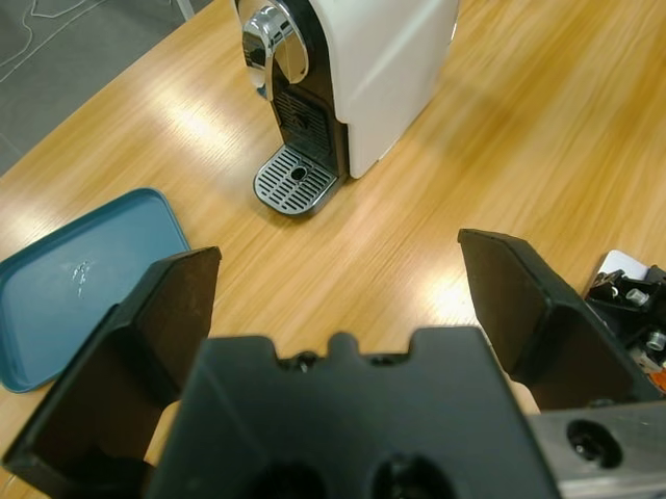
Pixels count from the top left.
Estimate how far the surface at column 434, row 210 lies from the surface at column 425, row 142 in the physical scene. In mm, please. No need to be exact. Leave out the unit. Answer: 98
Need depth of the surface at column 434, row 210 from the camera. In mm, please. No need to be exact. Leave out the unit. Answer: 362
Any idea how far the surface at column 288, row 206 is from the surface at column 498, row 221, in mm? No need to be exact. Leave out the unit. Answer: 240
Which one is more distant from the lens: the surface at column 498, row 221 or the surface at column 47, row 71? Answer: surface at column 47, row 71
